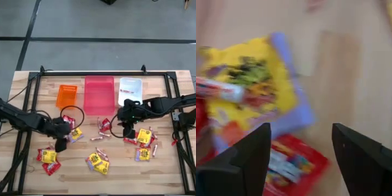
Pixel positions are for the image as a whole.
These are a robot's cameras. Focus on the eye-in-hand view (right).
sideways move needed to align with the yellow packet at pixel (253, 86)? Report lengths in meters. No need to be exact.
Probably 0.03 m to the left.
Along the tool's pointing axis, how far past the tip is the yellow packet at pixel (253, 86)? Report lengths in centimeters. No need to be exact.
Around 3 cm to go.
